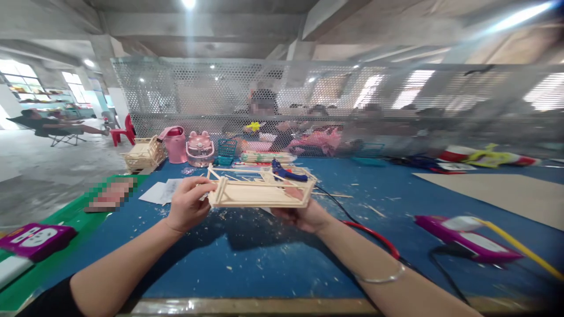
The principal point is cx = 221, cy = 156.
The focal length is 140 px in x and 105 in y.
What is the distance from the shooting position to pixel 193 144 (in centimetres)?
55.2

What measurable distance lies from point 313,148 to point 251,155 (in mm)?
338

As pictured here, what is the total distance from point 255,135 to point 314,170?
0.508 m

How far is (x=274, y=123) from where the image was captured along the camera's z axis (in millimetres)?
968

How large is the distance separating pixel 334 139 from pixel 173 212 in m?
0.848

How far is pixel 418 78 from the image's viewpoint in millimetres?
4070

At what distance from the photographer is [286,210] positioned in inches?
10.50

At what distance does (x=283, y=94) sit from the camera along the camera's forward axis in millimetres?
3855

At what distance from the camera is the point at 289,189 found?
9.55 inches

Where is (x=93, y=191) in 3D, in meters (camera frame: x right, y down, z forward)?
(-0.348, 0.126, 0.381)

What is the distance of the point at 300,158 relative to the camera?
0.690m

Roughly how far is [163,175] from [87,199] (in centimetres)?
21.3

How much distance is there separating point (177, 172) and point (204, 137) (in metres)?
0.212

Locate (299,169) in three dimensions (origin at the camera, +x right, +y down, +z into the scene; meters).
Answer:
(0.294, 0.065, 0.524)

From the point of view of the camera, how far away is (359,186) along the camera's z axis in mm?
463

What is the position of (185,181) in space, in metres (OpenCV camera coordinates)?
(-0.059, 0.056, 0.232)

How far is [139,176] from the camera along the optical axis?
52.7cm
